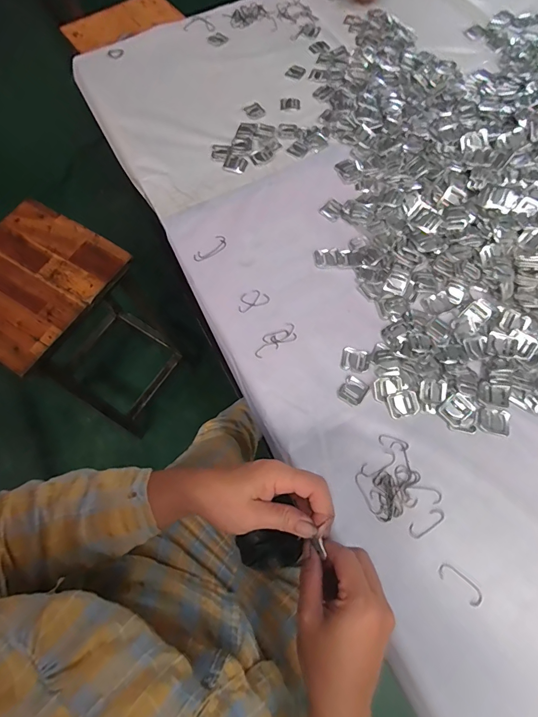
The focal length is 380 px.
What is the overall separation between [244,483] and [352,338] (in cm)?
25.8

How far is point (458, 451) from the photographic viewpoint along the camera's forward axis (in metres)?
0.450

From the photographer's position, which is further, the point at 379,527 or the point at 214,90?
the point at 214,90

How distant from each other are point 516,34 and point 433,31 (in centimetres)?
14.9

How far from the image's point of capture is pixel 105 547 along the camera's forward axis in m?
0.332

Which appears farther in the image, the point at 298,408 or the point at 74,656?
the point at 298,408

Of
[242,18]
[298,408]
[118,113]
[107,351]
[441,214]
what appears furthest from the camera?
[107,351]

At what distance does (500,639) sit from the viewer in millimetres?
382

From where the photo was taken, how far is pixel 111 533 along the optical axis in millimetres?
330

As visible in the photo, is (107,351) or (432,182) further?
(107,351)

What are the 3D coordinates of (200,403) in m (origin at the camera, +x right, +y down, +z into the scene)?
(-0.220, 0.143, 1.230)

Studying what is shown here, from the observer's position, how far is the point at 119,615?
274 millimetres

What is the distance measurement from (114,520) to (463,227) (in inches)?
21.32

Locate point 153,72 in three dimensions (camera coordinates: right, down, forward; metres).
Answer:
(-0.214, -0.529, 0.698)

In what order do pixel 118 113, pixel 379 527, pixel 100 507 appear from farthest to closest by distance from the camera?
pixel 118 113, pixel 379 527, pixel 100 507

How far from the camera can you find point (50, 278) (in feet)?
2.404

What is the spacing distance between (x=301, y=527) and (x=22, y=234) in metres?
0.803

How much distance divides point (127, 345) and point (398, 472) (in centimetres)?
113.1

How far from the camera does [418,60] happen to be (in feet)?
2.203

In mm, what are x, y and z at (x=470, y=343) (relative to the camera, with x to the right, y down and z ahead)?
(254, -20, 486)

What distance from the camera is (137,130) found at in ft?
2.115

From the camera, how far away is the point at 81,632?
0.824 feet

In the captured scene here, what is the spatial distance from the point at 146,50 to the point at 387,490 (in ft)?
2.830
